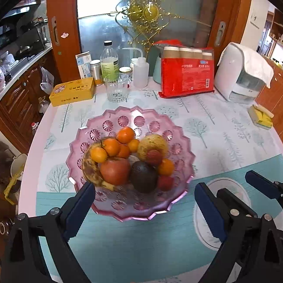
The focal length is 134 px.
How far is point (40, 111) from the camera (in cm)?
118.7
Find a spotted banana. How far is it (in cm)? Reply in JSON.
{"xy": [88, 165], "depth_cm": 25.4}
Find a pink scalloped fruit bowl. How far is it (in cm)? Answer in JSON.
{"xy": [122, 117], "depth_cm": 35.4}
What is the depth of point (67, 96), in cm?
43.4
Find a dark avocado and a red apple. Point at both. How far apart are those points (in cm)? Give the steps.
Dark avocado: pixel (144, 176), depth ≈ 25.7 cm
Red apple: pixel (114, 171), depth ≈ 25.9 cm
Difference across the image ≈ 5.9 cm
Depth difference = 25.9 - 25.7 = 0.2 cm
Straight-line distance = sqrt(difference across the image^2 + depth difference^2) = sqrt(5.9^2 + 0.2^2) = 5.9 cm
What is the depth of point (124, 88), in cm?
43.8
